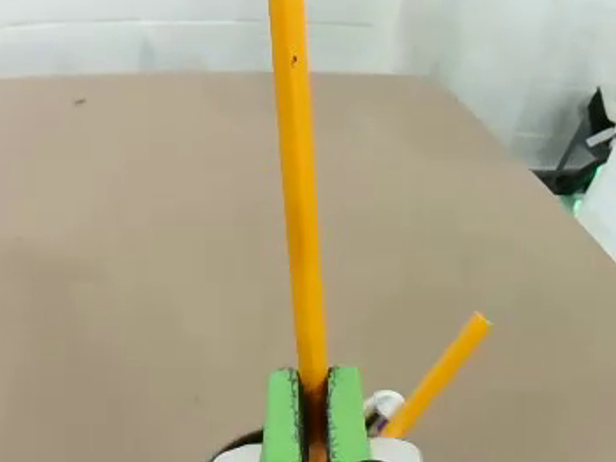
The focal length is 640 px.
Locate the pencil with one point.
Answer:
(293, 157)

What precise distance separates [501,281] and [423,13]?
1450 mm

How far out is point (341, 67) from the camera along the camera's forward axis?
70.63 inches

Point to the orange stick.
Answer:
(437,376)

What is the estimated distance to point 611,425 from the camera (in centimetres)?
38.4

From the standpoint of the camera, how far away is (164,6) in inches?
62.37

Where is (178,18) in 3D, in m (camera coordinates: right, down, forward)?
(-0.345, -0.570, 1.618)

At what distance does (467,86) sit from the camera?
1975 millimetres

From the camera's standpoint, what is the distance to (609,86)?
2.12 meters

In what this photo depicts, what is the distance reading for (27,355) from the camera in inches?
14.24

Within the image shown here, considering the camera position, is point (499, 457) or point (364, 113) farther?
point (364, 113)

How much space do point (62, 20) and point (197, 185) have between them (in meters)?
1.24

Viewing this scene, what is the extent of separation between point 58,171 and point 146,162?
0.08m

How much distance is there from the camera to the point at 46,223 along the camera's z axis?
464 millimetres

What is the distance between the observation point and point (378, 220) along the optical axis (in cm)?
53.5

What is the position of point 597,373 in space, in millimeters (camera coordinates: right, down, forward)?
(211, 103, 423)

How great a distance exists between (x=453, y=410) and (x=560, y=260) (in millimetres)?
213

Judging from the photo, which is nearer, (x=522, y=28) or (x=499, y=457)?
(x=499, y=457)

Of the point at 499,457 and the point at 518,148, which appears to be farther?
the point at 518,148
